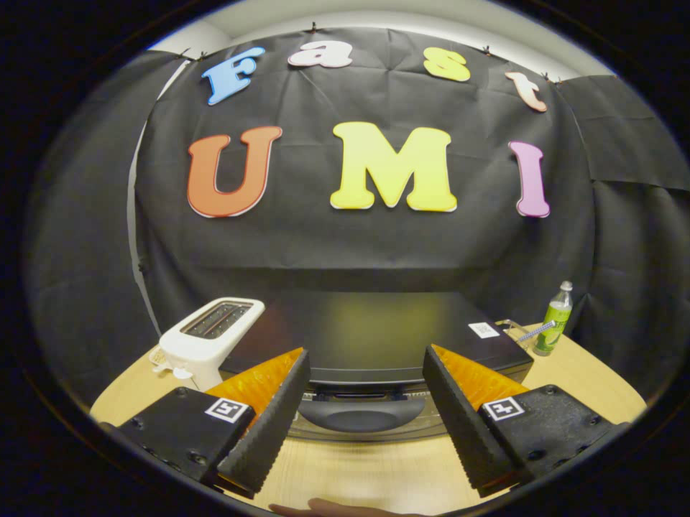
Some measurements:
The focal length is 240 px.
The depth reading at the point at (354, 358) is 0.20 m.
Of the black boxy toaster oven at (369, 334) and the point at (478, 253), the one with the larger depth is the point at (478, 253).
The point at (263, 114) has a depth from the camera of 0.55 m.
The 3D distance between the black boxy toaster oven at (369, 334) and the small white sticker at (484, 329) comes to 0.14 m.
